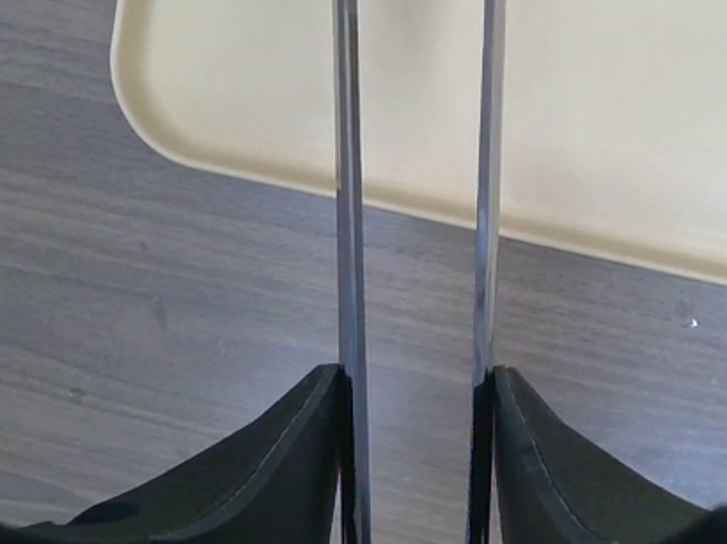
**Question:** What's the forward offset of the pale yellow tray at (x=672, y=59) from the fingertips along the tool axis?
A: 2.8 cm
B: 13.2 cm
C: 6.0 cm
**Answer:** B: 13.2 cm

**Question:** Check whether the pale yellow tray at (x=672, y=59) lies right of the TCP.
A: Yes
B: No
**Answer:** A: Yes

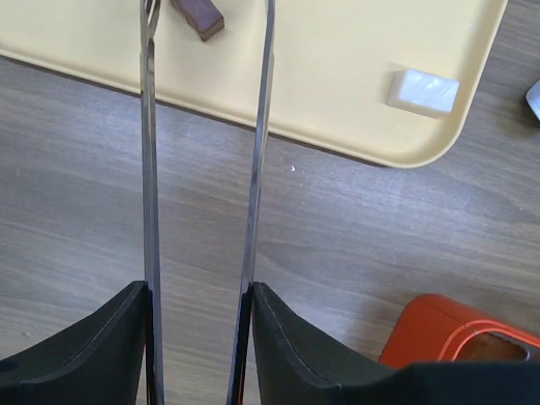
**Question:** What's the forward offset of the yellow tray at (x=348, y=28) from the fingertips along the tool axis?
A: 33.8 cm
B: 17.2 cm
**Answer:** B: 17.2 cm

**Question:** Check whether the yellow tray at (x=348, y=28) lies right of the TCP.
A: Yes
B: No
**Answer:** A: Yes

